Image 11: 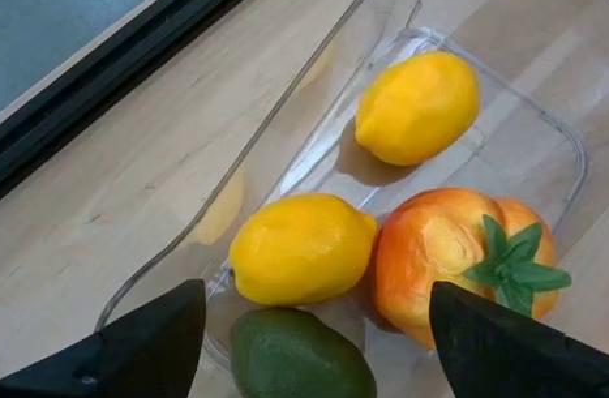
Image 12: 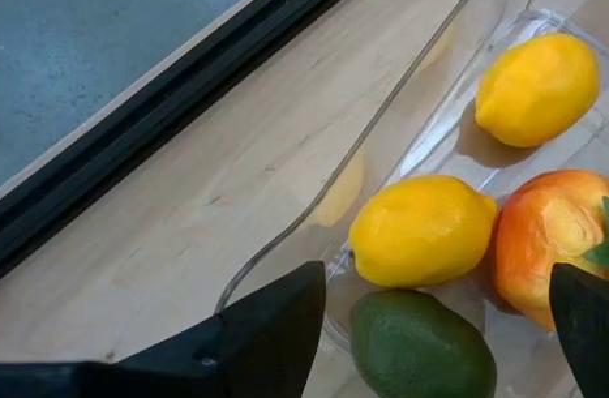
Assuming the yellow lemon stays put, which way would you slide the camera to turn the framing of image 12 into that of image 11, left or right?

right

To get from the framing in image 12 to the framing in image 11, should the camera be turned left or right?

right

